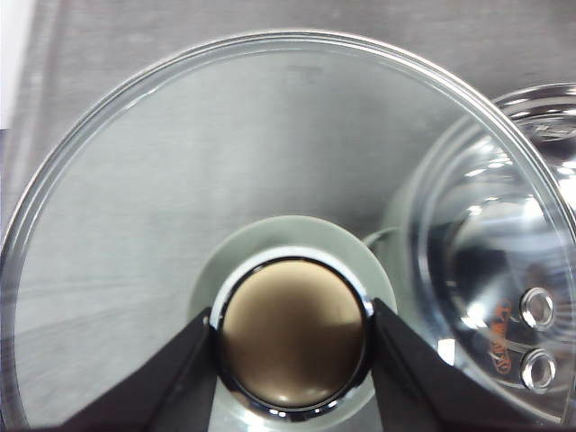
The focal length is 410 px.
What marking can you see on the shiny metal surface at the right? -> There is a small orange-red marking on it, near the two round rivets.
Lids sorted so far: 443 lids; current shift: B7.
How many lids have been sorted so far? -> So far, 443 lids have been sorted.
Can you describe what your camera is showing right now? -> A round transparent lid with a brownish knob ringed in silver and black is seen close up from above, with a shiny metal item beneath its right side and a greyish surface below.
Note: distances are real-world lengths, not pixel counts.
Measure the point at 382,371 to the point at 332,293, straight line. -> 2.4 cm.
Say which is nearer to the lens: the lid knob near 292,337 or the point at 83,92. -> The lid knob near 292,337.
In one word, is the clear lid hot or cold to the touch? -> Unknown
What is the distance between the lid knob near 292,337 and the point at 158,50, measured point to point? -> 48.1 cm.
